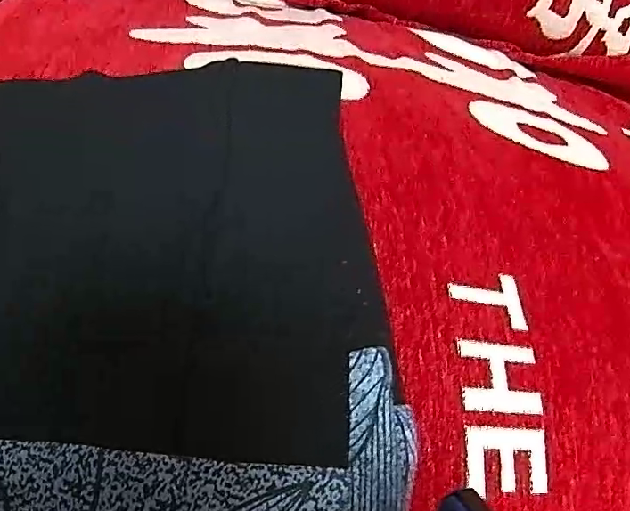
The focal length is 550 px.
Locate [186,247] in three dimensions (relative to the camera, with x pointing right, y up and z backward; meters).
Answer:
(-0.037, 0.003, -0.156)

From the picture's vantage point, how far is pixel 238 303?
0.15 meters

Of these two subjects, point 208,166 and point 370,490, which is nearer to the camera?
point 370,490

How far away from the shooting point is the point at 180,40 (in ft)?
1.18

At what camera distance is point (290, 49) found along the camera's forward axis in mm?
373

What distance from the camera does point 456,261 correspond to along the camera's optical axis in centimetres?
25.9

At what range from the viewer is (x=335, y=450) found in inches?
5.09

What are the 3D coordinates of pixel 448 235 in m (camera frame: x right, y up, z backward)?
(0.067, 0.011, -0.270)

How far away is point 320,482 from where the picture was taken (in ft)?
0.40

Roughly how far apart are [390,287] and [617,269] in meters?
0.16

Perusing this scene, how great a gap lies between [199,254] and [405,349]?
0.10m

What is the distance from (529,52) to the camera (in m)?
0.47

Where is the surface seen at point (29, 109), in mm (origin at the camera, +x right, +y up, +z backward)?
(-103, 58, -181)

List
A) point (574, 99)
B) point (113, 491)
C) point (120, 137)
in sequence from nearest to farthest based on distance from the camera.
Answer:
1. point (113, 491)
2. point (120, 137)
3. point (574, 99)

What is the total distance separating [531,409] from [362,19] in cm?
36.0

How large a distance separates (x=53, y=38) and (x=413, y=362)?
1.069 feet

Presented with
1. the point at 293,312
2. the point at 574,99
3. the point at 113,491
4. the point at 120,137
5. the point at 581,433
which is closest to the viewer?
the point at 113,491

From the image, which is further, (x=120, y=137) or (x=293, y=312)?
(x=120, y=137)

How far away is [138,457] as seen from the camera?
0.12 metres

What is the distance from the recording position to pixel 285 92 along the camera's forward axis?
0.20 m

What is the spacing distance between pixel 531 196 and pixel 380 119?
101mm

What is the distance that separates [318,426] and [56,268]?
0.09 meters

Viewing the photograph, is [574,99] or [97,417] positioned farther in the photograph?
[574,99]
